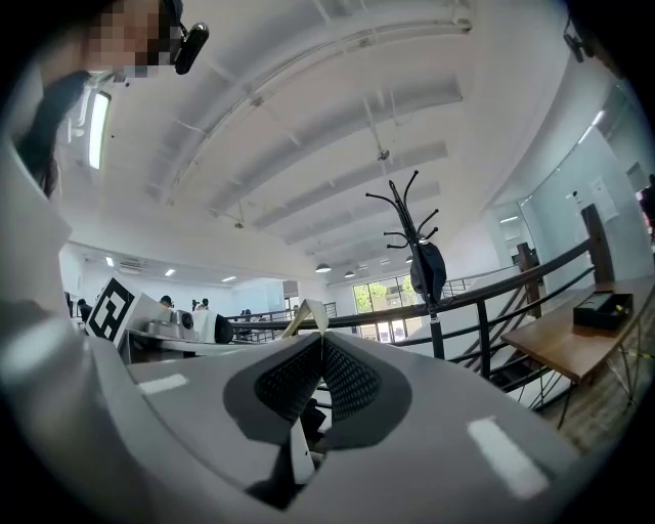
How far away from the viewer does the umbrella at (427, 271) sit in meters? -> 0.63m
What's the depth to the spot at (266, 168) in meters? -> 2.59m
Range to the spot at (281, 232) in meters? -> 5.02m
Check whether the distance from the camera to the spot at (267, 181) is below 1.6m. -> no
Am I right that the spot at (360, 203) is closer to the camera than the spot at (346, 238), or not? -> yes
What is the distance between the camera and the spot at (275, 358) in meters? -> 0.07m
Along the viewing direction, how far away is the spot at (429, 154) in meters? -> 2.62m
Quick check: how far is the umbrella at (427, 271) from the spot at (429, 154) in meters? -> 3.55m
